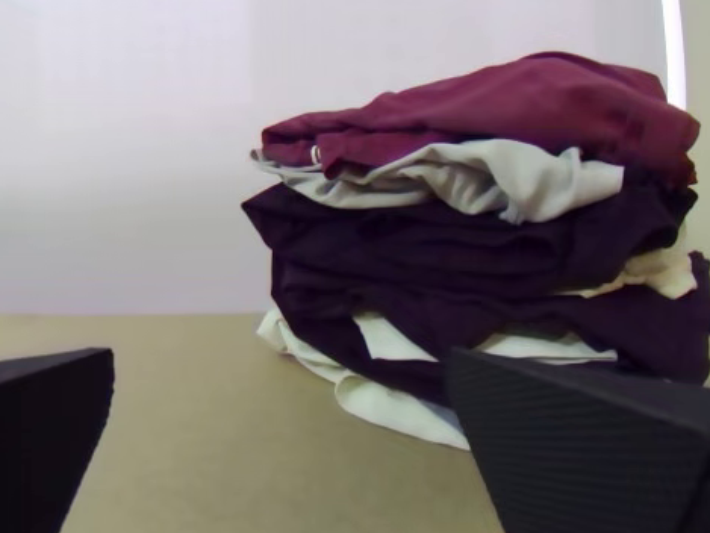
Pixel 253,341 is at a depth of 0.493 m.
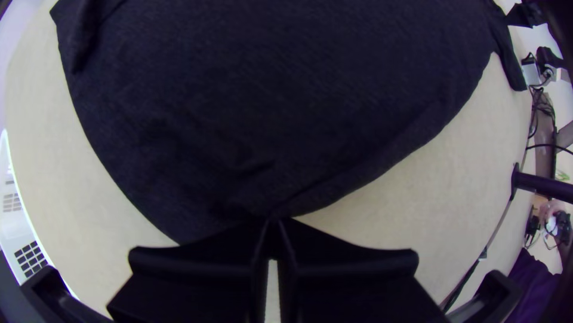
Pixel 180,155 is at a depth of 0.120 m.
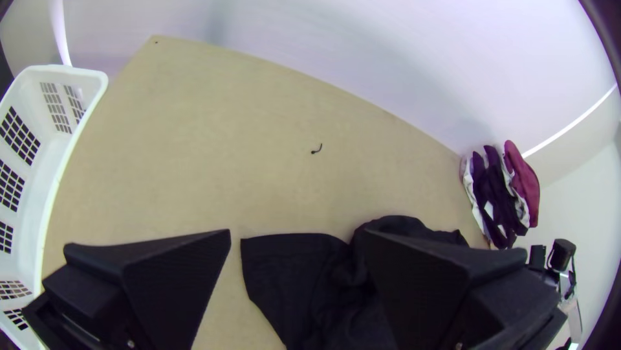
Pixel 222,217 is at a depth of 0.276 m.
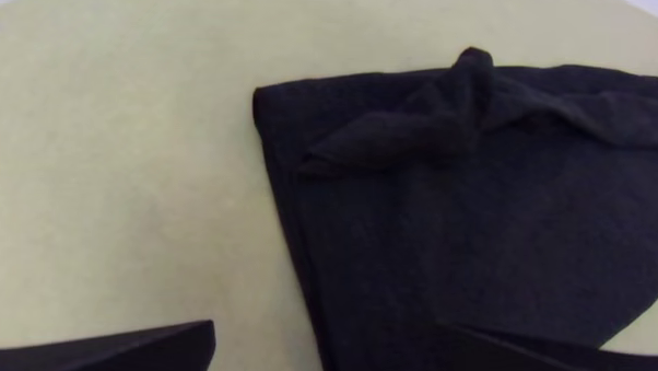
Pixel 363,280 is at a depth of 0.151 m.
